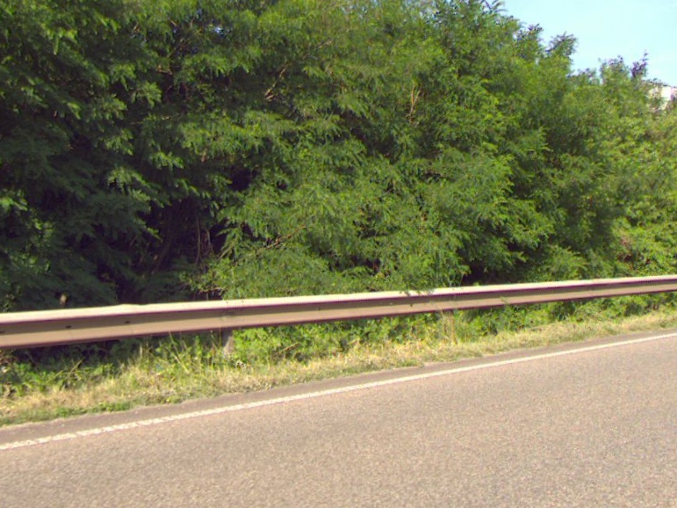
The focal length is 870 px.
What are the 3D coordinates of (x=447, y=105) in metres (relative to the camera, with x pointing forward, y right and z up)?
(16.95, 1.99, 2.70)

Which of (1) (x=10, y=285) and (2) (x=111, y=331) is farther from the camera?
(1) (x=10, y=285)

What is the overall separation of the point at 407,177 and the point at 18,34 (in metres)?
8.43

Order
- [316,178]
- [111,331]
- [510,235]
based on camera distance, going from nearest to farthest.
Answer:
[111,331]
[316,178]
[510,235]

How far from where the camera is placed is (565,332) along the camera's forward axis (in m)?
13.0

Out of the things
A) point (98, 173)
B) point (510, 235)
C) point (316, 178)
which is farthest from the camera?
point (510, 235)

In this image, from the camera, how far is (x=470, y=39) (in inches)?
656

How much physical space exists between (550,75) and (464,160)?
2.26 metres

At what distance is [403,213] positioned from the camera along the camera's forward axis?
16643mm

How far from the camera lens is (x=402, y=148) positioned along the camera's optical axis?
17227 millimetres

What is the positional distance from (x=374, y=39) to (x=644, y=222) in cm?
1416

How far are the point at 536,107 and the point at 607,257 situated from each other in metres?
4.59

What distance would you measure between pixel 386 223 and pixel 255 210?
102 inches

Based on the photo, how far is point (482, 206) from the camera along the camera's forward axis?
51.4 ft

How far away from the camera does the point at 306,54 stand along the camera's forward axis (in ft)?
53.3

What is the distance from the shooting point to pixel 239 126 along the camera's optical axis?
14564 mm

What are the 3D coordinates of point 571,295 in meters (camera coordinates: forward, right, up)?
(14.42, 3.55, -0.61)

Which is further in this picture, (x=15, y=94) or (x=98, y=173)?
(x=98, y=173)

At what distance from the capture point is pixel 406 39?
16.3 m

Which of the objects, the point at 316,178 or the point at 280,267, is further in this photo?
the point at 316,178

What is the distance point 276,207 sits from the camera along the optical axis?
15484mm

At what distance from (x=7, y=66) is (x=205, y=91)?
317 inches

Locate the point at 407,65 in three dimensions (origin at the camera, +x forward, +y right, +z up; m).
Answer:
(15.57, 1.18, 3.18)
